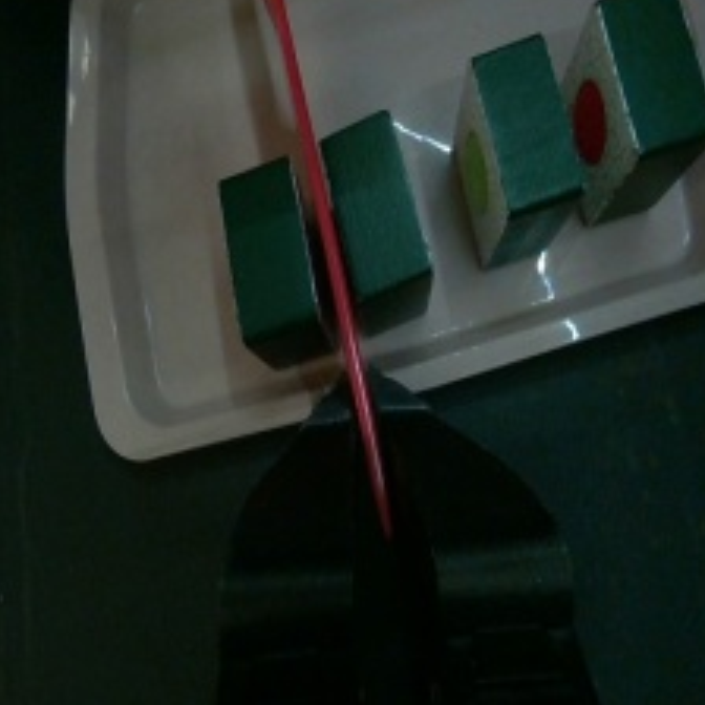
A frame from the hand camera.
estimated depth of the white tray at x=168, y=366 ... 17.7 centimeters.
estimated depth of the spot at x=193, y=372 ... 17.6 centimeters.
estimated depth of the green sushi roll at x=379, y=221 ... 13.5 centimeters.
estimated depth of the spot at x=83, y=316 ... 17.1 centimeters.
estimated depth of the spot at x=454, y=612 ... 7.3 centimeters.
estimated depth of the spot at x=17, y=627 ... 16.6 centimeters.
